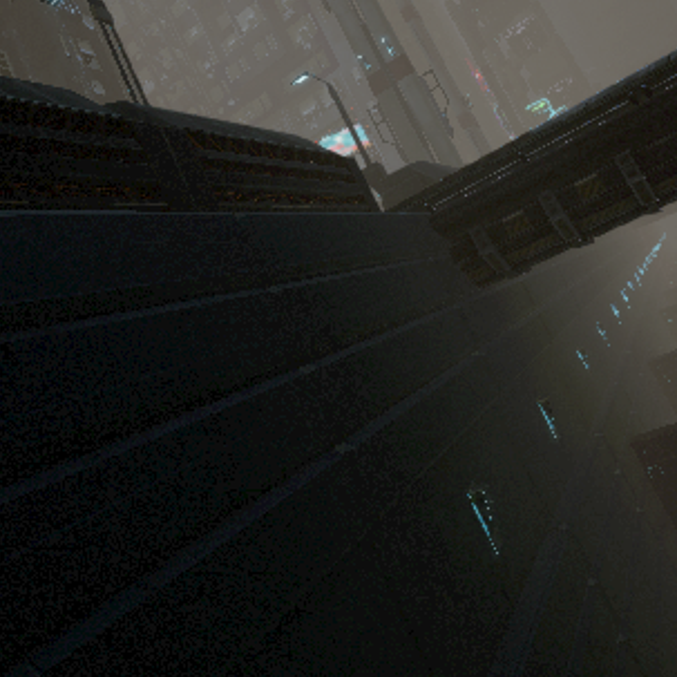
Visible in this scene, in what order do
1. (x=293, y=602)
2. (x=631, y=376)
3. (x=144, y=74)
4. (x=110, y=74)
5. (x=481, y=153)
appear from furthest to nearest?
(x=144, y=74) > (x=481, y=153) > (x=631, y=376) > (x=110, y=74) > (x=293, y=602)

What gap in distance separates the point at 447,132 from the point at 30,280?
3200 cm

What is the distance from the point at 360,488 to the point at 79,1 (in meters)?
24.4

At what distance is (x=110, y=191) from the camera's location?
7097 mm

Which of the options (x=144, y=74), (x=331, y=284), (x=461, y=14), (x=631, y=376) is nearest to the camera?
(x=331, y=284)

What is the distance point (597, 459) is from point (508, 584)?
24.2ft

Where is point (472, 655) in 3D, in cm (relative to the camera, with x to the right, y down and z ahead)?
(140, 349, 875)

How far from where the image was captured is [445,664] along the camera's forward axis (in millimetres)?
8148

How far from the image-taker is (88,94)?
22127mm

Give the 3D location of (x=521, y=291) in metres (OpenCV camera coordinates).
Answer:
(4.27, -1.24, 18.16)

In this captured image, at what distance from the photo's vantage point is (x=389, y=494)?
815cm

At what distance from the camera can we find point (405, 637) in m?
7.68

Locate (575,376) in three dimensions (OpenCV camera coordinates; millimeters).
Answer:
(5966, 857, 20030)

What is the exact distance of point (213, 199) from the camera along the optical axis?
27.4 feet

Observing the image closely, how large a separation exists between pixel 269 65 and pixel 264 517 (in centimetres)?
5606

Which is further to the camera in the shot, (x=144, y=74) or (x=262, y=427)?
(x=144, y=74)

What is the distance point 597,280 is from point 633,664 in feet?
67.0

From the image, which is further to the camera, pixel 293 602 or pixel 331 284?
pixel 331 284

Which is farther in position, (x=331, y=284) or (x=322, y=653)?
(x=331, y=284)

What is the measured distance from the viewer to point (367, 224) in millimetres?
11140

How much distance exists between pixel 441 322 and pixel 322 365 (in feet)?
14.6

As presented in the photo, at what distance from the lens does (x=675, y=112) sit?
1229 centimetres

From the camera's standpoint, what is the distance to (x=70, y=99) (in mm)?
7247
